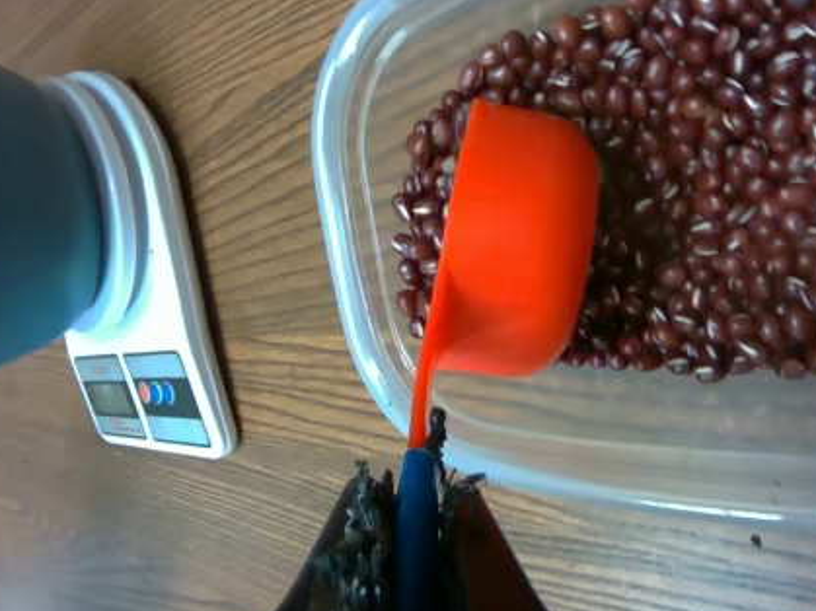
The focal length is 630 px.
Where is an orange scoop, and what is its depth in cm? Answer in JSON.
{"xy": [522, 216], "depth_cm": 13.3}
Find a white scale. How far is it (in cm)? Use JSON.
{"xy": [137, 339], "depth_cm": 34.9}
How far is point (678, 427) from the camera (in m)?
0.19
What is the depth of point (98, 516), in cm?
49.0
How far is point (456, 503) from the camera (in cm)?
8.1
